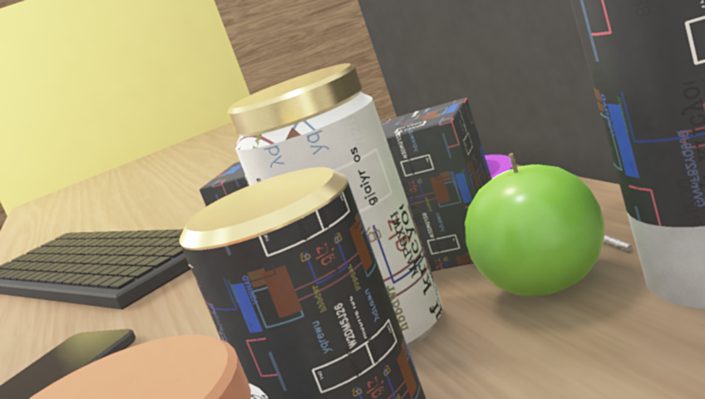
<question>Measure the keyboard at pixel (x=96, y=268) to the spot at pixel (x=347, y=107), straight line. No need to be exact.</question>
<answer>Approx. 45 cm.</answer>
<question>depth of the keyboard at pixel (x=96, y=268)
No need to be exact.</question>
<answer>Approx. 75 cm.</answer>
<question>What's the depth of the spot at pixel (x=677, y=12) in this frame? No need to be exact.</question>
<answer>Approx. 31 cm.</answer>
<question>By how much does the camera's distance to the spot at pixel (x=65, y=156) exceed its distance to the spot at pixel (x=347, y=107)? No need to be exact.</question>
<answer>Approx. 116 cm.</answer>
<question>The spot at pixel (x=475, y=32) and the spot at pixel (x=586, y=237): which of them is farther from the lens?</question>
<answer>The spot at pixel (x=475, y=32).</answer>
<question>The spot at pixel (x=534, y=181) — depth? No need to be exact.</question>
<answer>Approx. 40 cm.</answer>
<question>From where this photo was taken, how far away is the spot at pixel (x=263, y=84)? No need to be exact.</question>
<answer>Approx. 353 cm.</answer>
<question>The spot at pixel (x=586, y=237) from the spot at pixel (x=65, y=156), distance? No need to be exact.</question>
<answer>Approx. 134 cm.</answer>
